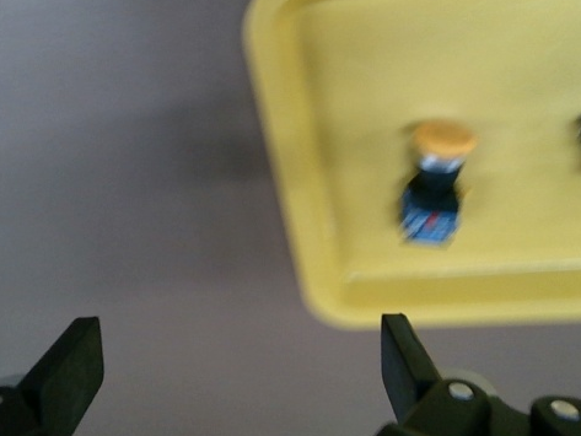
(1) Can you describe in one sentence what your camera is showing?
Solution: Black gripper fingers are at the bottom of the view, above a grey surface with a yellow tray holding a small bottle-like object with an orange top and a dark and blue body.
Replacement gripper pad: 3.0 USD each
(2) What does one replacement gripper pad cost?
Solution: 3.0 USD
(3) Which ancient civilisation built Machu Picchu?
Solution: The Inca
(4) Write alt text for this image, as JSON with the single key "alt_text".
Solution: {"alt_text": "Blurry view past black gripper fingers of a yellow tray on a grey surface, with a small orange-topped object inside the tray."}
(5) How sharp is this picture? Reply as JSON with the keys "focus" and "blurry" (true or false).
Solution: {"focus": "soft", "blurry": true}
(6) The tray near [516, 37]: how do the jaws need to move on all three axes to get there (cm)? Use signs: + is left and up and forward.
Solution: [-15.7, 11.3, 13.1]
